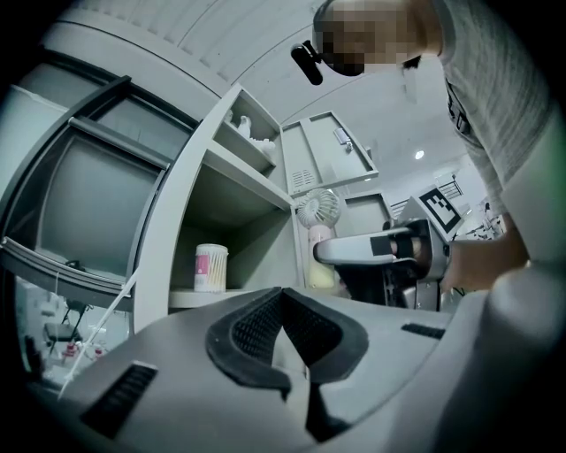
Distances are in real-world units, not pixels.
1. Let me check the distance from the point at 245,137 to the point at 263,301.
~46.2 centimeters.
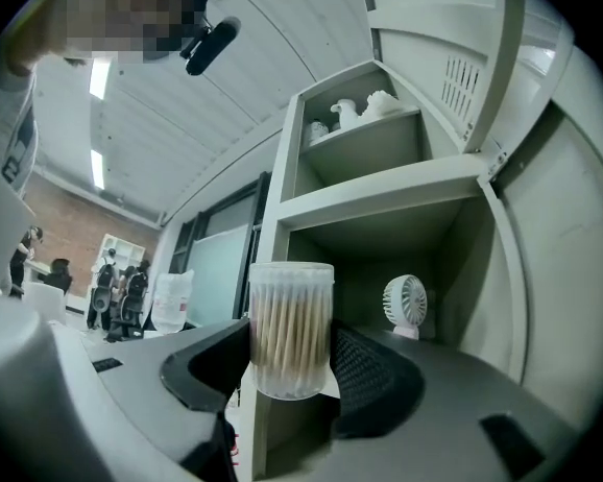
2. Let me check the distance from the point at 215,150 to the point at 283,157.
~205.2 centimeters.
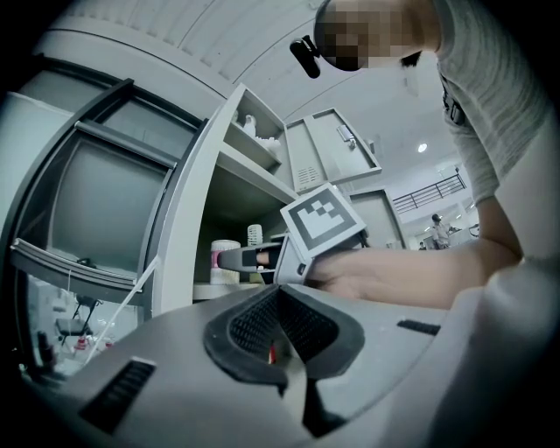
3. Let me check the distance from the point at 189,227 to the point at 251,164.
~18.3 centimeters.
